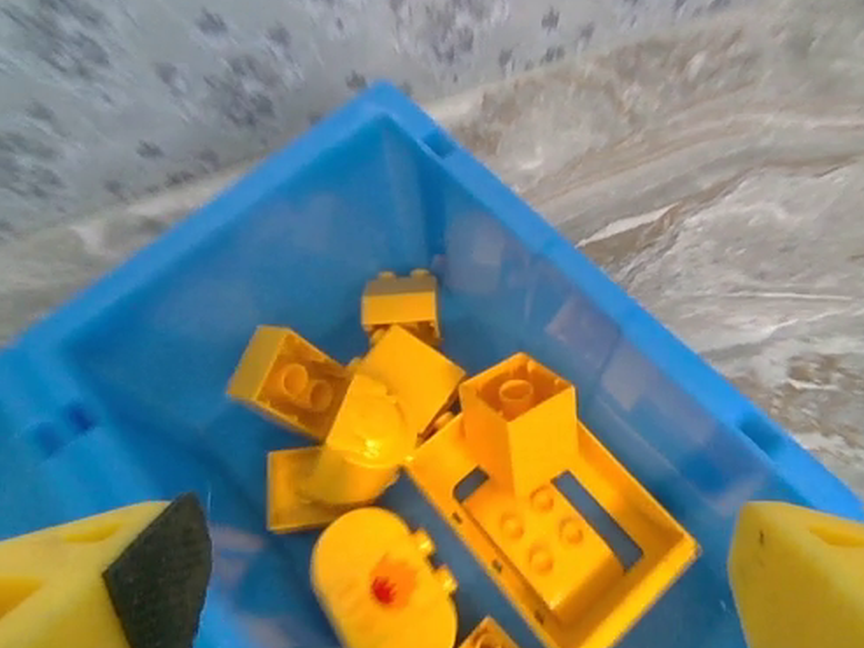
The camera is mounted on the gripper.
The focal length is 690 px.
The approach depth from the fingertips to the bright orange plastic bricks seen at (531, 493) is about 138 mm.
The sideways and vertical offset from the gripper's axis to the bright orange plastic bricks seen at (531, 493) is 28 mm to the right and 118 mm down.
